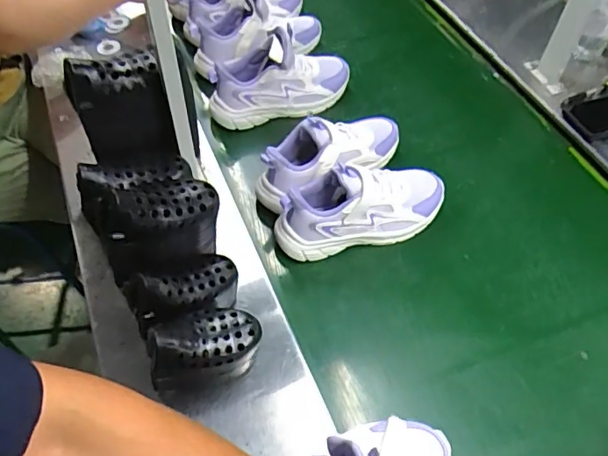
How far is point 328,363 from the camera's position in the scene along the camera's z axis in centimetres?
68.1

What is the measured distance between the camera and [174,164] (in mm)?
714

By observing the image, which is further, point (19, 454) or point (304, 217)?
point (304, 217)

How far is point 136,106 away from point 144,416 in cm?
46.3

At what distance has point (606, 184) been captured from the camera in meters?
0.843

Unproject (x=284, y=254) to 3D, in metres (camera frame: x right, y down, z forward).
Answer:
(-0.029, 0.039, 0.767)

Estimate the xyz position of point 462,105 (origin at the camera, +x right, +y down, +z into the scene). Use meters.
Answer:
(0.285, -0.221, 0.975)

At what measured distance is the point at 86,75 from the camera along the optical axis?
0.641m

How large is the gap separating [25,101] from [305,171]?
620 millimetres

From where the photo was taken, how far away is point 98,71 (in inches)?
25.44

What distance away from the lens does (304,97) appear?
931 mm

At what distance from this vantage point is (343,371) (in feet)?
2.220

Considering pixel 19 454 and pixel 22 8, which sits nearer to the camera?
pixel 19 454

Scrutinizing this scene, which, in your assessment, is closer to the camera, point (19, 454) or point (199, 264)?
point (19, 454)

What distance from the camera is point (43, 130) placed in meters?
1.034

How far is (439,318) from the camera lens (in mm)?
716

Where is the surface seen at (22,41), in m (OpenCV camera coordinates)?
(-0.460, -0.304, 0.847)

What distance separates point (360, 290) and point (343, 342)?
0.078 meters

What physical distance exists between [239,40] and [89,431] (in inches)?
30.84

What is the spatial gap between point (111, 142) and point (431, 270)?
0.481 meters

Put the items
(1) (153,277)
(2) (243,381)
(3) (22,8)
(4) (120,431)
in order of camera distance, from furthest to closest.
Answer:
(3) (22,8)
(2) (243,381)
(1) (153,277)
(4) (120,431)

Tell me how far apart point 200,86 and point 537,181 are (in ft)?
2.007

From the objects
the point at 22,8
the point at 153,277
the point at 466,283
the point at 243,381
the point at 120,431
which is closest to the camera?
the point at 120,431
